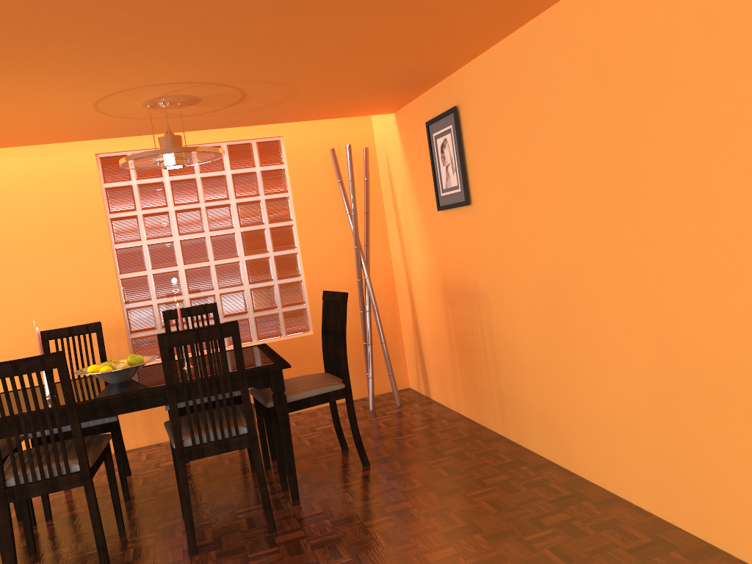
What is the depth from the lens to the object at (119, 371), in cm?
275.8
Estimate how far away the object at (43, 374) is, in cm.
259.5
